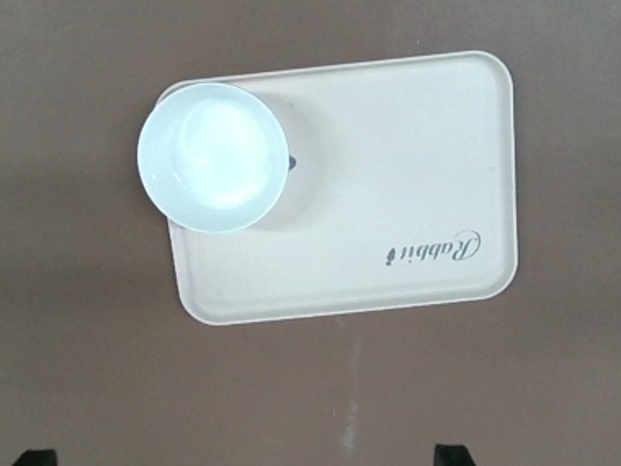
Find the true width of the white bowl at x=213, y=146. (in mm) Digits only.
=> 117
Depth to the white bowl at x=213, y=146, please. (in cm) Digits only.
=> 53
